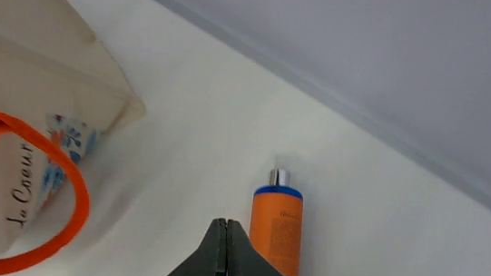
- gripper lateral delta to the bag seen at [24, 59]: 17.2 cm to the left
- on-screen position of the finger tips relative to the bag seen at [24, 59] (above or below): below
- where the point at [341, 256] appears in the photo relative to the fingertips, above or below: below
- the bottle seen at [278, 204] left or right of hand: right
